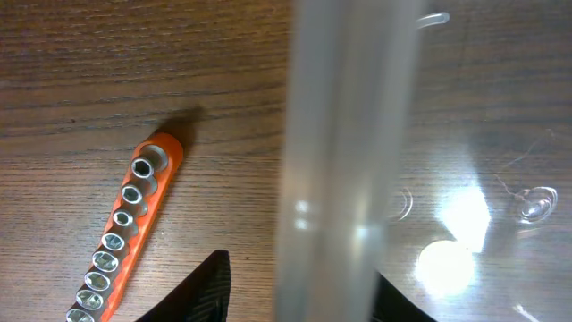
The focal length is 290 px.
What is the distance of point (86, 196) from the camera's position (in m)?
0.14

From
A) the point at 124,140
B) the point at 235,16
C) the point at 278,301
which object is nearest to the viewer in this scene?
the point at 235,16

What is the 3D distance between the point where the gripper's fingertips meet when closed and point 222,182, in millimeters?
50

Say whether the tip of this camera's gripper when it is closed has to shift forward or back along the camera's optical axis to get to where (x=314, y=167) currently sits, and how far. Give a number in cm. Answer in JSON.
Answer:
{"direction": "forward", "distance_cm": 3.0}

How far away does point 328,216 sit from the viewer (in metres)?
0.13

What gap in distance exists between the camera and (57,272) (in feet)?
0.51

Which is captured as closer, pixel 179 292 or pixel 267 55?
pixel 179 292

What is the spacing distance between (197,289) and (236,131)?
68 millimetres

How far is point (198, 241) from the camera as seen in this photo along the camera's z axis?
0.14m

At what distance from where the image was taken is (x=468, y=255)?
0.14 m

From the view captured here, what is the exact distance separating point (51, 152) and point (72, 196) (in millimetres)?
22

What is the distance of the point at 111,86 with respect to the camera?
0.382 ft

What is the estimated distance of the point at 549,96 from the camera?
4.22 inches

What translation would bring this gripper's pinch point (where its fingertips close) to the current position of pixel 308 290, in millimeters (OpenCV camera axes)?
(12, 33, 56)

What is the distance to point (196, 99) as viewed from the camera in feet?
0.38

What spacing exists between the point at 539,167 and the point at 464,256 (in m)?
0.05

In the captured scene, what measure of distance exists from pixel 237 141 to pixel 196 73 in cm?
3.1

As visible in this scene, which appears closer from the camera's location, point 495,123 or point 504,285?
point 495,123

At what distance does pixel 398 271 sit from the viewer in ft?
0.46

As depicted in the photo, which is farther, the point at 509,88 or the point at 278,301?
the point at 278,301

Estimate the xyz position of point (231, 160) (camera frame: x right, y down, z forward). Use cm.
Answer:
(-2.4, -0.1, 12.5)

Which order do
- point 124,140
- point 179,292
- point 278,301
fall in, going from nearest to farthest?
point 179,292
point 124,140
point 278,301

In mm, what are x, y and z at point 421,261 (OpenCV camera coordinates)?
(64, 48, 138)

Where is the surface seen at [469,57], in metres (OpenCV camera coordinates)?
(0.066, -0.038, 0.104)

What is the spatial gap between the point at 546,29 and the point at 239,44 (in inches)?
4.26

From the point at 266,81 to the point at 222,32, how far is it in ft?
0.08

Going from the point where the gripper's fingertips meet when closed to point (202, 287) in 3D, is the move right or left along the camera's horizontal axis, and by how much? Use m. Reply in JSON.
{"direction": "left", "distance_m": 0.019}
